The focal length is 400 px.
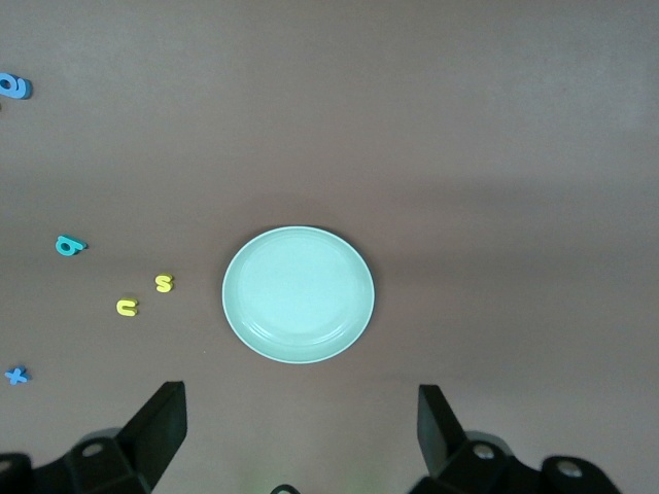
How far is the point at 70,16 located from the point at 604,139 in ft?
2.092

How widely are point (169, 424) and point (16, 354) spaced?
1.938 feet

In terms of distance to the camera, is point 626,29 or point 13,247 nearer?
point 626,29

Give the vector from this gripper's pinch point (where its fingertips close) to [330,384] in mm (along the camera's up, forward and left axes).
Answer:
(-143, 432, -8)

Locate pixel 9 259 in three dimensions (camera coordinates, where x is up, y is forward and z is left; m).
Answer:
(-0.015, 0.518, 0.423)

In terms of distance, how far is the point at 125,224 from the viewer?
50.8cm

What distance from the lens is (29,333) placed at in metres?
0.554

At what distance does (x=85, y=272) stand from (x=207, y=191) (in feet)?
0.665

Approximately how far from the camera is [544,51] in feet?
1.495

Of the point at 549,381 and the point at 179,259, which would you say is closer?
the point at 179,259

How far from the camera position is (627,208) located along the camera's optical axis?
519 mm

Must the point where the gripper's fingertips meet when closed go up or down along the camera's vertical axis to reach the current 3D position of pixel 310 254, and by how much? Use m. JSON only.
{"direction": "up", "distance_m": 0.052}

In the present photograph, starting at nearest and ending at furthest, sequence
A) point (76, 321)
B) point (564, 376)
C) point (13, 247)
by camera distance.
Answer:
point (13, 247)
point (76, 321)
point (564, 376)

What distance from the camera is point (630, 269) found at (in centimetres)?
54.7

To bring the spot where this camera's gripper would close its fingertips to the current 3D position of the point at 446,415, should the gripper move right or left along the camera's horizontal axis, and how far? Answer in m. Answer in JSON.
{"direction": "right", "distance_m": 0.046}

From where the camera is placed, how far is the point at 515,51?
1.492 ft

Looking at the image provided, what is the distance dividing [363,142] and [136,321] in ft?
1.293

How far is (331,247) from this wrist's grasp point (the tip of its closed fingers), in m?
0.361

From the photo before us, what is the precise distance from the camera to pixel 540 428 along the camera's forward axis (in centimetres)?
63.4

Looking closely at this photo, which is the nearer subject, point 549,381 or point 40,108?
point 40,108

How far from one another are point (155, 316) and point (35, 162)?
0.242 m

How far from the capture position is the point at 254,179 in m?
0.494

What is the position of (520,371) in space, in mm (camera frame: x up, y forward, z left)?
(-185, 596, -284)

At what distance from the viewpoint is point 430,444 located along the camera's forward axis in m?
0.130

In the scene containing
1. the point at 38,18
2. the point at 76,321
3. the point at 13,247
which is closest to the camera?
the point at 38,18

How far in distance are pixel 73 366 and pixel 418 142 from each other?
575 millimetres

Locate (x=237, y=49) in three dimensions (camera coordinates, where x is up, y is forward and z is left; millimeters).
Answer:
(224, 446, 107)
